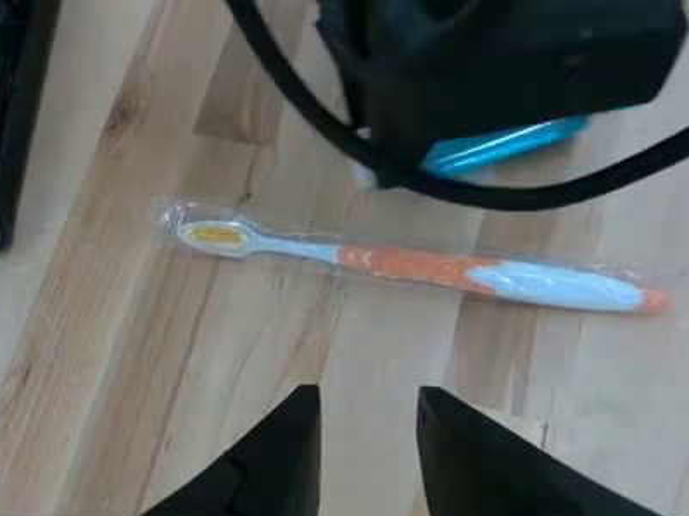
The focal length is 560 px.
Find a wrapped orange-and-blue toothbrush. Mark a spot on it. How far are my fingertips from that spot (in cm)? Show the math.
Where the fingertips would meet: pixel (371, 408), depth ≈ 10.9 cm
Wrapped orange-and-blue toothbrush: pixel (420, 266), depth ≈ 21.5 cm
Forward = object depth - fingertip depth = 21.5 - 10.9 = 10.6 cm
Right of the fingertips ≈ 2.9 cm
Down from the fingertips ≈ -3.7 cm
Distance = √(forward² + right² + down²) = √(10.6² + 2.9² + (-3.7)²) = 11.6 cm
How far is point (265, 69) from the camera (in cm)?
24.7
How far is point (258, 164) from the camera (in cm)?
24.0
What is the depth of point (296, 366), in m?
0.22
